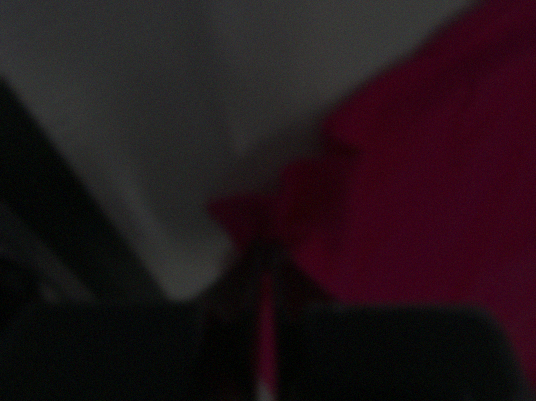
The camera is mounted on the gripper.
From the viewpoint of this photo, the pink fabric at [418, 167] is 169mm away.
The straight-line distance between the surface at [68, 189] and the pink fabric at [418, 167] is 163mm.
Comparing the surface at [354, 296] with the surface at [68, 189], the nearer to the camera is the surface at [68, 189].
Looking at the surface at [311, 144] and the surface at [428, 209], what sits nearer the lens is the surface at [311, 144].
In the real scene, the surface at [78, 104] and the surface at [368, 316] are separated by 117mm, point to point.
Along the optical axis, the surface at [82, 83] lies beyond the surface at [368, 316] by 75mm.
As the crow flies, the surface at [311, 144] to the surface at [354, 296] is 102mm.
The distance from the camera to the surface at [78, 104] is 110mm.
